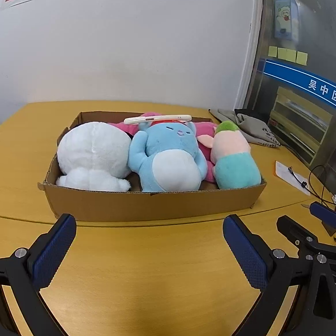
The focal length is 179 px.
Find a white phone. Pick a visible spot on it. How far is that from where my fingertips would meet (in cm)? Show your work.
Where the fingertips would meet: at (149, 208), depth ≈ 13.1 cm
White phone: at (157, 118), depth ≈ 37.1 cm
Forward = object depth - fingertip depth = 37.1 - 13.1 = 24.0 cm
Right of the fingertips ≈ 1.7 cm
Down from the fingertips ≈ -12.6 cm
Distance = sqrt(forward^2 + right^2 + down^2) = sqrt(24.0^2 + 1.7^2 + (-12.6)^2) = 27.2 cm
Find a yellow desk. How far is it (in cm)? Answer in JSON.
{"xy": [123, 282], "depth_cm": 22.3}
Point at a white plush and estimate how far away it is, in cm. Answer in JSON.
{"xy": [91, 154], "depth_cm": 29.7}
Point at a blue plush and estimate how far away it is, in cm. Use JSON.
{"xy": [170, 157], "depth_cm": 32.0}
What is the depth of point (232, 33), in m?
0.77
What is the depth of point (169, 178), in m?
0.31
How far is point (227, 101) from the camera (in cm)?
103.4
